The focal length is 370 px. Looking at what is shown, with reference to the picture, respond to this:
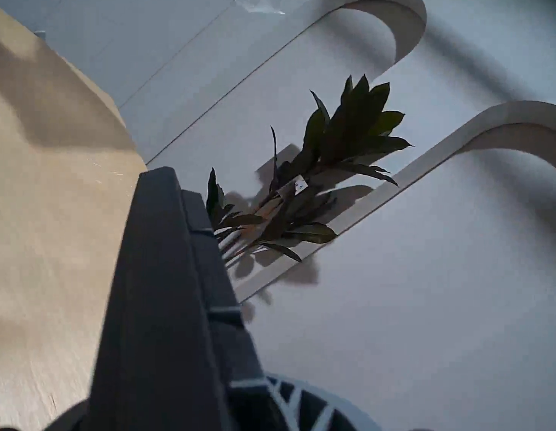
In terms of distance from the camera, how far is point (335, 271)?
6.159 feet

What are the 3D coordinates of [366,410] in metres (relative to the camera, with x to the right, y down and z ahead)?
(0.415, 0.849, 1.583)

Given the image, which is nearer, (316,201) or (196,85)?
(316,201)

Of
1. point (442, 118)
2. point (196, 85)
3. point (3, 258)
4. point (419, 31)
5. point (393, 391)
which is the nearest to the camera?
point (3, 258)

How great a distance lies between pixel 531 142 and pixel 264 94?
1.488m

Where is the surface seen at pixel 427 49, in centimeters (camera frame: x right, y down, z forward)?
(75.7, -83.6, 194.0)

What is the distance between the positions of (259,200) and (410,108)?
33.06 inches

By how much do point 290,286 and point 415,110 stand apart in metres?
1.032

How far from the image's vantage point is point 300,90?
233.6 cm

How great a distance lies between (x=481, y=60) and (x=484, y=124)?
1.019 feet

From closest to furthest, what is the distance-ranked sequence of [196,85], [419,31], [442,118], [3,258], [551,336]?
[3,258] → [551,336] → [442,118] → [419,31] → [196,85]

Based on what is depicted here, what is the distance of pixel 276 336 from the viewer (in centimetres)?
185.3

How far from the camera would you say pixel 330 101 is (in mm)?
2224

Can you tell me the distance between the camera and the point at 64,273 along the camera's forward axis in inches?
12.66

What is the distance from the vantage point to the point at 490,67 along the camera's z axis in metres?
1.792

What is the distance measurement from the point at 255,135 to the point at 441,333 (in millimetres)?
1484

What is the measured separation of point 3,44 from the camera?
0.544 meters

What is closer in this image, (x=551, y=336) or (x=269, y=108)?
(x=551, y=336)

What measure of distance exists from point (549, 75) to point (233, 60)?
67.49 inches

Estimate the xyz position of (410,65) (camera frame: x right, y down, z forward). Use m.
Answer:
(0.662, -0.745, 1.937)

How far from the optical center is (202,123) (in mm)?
2533

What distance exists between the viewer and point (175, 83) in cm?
253.9
